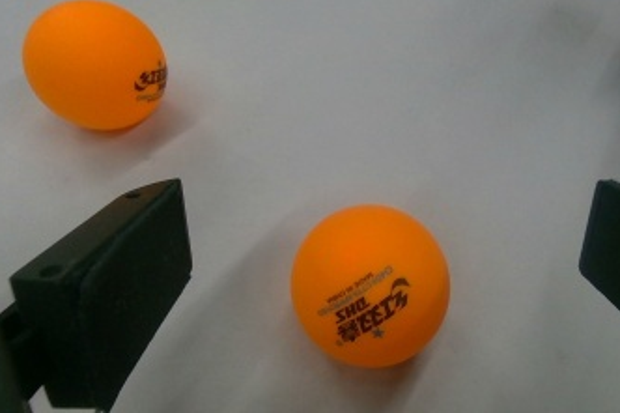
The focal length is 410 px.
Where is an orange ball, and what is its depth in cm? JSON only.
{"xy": [370, 271], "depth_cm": 8.6}
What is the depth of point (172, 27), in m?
0.177
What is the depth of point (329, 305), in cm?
8.7
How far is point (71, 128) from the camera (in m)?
0.140
